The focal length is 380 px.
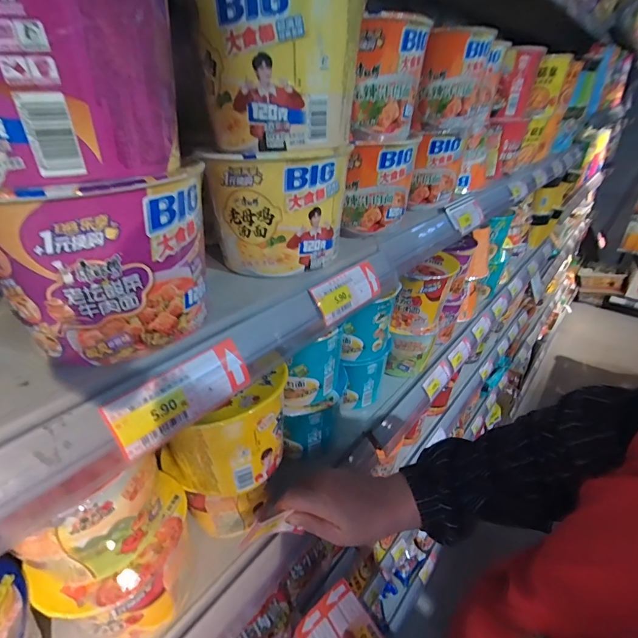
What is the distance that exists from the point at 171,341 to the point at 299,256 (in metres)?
0.142

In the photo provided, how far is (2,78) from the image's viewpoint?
0.154 m

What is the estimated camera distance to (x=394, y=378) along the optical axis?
0.694 metres

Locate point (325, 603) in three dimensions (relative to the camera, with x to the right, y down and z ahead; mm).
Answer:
(8, 325, 438)

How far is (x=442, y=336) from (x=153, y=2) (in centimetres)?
69.1

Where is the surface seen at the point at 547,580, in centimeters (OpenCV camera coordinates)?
(15.4, 17.7, 25.9)

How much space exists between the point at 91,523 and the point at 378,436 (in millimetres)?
410

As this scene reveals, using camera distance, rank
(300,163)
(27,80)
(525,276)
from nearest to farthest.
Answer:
(27,80) < (300,163) < (525,276)

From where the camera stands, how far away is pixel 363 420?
61.0 centimetres

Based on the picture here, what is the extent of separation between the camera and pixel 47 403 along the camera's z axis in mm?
215

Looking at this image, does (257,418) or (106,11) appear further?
(257,418)

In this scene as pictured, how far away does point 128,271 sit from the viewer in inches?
8.50

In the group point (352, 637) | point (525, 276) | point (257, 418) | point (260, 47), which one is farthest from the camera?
point (525, 276)

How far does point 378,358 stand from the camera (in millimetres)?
581

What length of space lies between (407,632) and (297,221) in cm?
133.1

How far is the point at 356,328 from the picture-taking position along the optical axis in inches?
21.01

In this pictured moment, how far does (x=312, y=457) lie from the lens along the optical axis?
1.744 ft

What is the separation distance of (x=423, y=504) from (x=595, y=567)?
0.182 meters

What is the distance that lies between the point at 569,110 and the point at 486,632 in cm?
113.7

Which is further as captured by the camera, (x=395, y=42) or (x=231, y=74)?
(x=395, y=42)

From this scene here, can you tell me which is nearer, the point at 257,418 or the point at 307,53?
the point at 307,53

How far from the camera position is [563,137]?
1031 millimetres

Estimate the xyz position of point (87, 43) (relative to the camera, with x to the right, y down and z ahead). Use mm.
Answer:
(-98, -117, 163)
